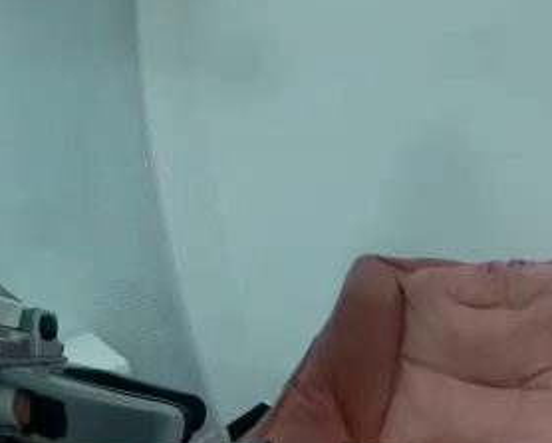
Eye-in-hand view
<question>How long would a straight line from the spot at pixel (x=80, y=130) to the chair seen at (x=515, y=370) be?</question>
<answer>About 1.61 meters.</answer>
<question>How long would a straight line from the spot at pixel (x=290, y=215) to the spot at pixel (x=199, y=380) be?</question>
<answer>About 0.95 meters.</answer>
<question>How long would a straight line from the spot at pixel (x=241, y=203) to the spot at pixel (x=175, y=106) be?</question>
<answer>About 0.58 meters.</answer>
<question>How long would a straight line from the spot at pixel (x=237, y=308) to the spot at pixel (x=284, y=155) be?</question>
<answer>About 0.83 meters.</answer>
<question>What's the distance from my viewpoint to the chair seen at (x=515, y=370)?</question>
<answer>About 0.36 meters.</answer>
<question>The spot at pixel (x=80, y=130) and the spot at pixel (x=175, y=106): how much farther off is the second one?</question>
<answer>About 0.26 meters.</answer>
